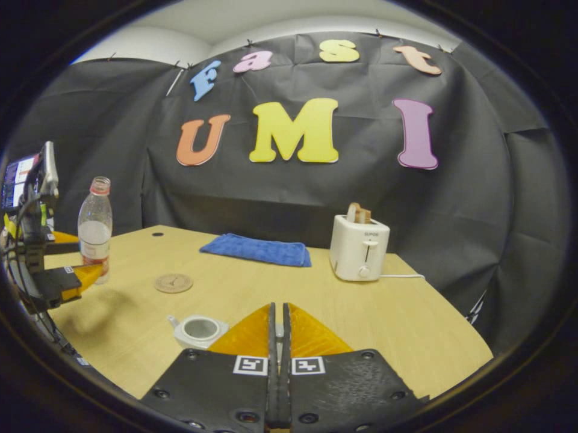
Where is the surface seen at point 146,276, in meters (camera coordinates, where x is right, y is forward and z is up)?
(-0.354, 0.354, -0.168)

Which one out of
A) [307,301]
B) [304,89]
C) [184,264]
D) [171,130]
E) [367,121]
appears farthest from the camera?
[171,130]

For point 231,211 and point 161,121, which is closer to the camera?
point 231,211

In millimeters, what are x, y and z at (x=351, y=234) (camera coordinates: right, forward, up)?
(150, 440, -48)

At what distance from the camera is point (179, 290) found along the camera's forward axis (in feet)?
1.088

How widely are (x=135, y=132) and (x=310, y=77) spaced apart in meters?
1.079

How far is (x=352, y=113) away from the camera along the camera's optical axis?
1.916 feet

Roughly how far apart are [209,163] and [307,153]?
0.460 meters

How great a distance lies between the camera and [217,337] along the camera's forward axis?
6.37 inches

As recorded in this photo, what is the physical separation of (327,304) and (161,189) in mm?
1055

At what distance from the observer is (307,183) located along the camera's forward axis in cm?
68.6

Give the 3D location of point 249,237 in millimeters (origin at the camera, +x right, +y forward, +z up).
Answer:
(-165, 786, -102)

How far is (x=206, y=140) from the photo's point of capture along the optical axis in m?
0.815

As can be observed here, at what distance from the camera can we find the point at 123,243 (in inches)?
21.20

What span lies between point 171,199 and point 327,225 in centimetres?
81.2

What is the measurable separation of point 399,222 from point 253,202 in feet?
1.839

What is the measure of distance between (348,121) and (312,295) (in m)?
0.646

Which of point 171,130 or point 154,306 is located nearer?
point 154,306

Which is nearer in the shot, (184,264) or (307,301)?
(307,301)

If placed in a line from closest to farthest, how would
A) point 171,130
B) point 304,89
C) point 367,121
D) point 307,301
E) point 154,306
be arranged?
point 154,306 → point 307,301 → point 367,121 → point 304,89 → point 171,130

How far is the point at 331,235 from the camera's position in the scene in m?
0.698

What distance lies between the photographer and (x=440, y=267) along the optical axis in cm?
52.8

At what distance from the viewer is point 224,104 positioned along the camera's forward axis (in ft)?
2.589
